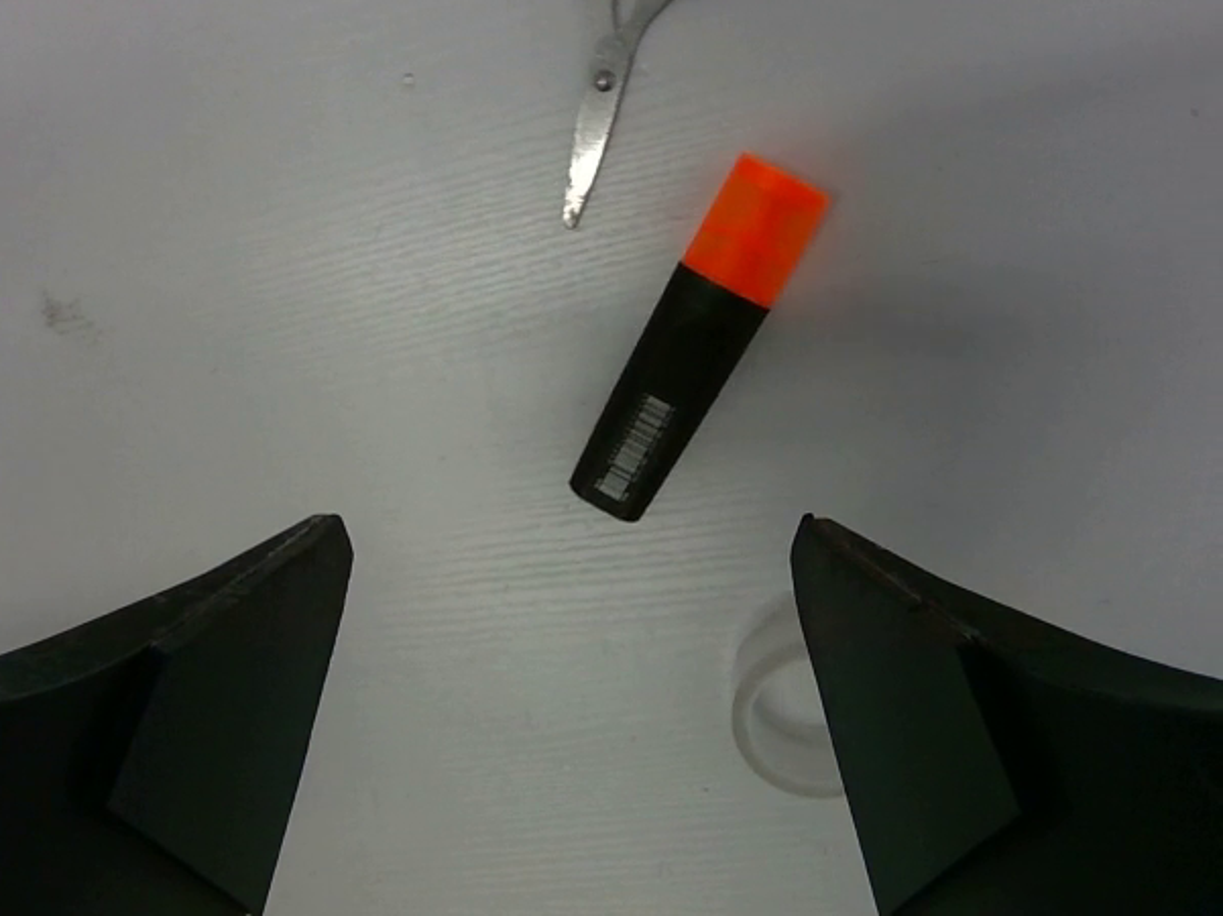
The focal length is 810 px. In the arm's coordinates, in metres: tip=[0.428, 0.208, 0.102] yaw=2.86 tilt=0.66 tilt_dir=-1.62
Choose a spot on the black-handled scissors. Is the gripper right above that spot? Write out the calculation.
Black-handled scissors: at (615, 62)
Going straight down, the gripper lands at: (619, 439)
Gap right in the picture ≈ -0.002 m
Gap up in the picture ≈ 0.100 m
Picture right, in the arm's axes = (cos(yaw), sin(yaw)) = (cos(2.86), sin(2.86)) = (-0.961, 0.278)
Picture up, in the arm's axes = (-sin(yaw), cos(yaw)) = (-0.278, -0.961)
Move = gap right × picture right + gap up × picture up = -0.002 × (-0.961, 0.278) + 0.100 × (-0.278, -0.961) = (-0.026, -0.097) m
Target = tip + move = (0.428, 0.208) + (-0.026, -0.097) = (0.402, 0.111) m
Distance to move = √((-0.026)² + (-0.097)²) = 0.100 m
Lined up (within 0.02 m)? 0.100 ≥ 0.02, so no
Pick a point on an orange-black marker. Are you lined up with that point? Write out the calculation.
Orange-black marker: at (764, 218)
Going straight down, the gripper lands at: (619, 439)
Gap right in the picture ≈ 0.038 m
Gap up in the picture ≈ 0.059 m
Picture right, in the arm's axes = (cos(yaw), sin(yaw)) = (cos(2.86), sin(2.86)) = (-0.961, 0.278)
Picture up, in the arm's axes = (-sin(yaw), cos(yaw)) = (-0.278, -0.961)
Move = gap right × picture right + gap up × picture up = 0.038 × (-0.961, 0.278) + 0.059 × (-0.278, -0.961) = (-0.053, -0.046) m
Target = tip + move = (0.428, 0.208) + (-0.053, -0.046) = (0.375, 0.162) m
Distance to move = √((-0.053)² + (-0.046)²) = 0.070 m
Lined up (within 0.02 m)? 0.070 ≥ 0.02, so no
